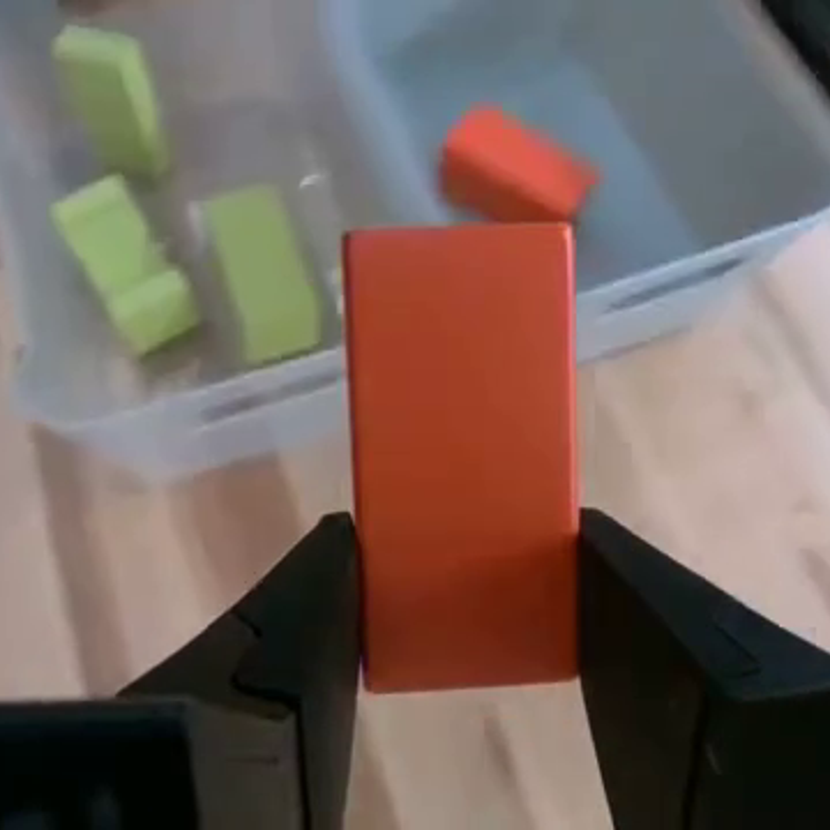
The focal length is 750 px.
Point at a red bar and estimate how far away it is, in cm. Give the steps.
Location: (462, 395)
Edge pixels: (458, 227), (468, 685)
Size in the image = sqrt((468 - 458)**2 + (685 - 227)**2) = 458 px
Actual size ~ 5.9 cm
Depth = focal length * actual size / size in the image = 750 * 5.9 / 458 = 9.7 cm
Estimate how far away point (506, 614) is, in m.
0.096
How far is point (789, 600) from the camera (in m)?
0.284
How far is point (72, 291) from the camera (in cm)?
30.9
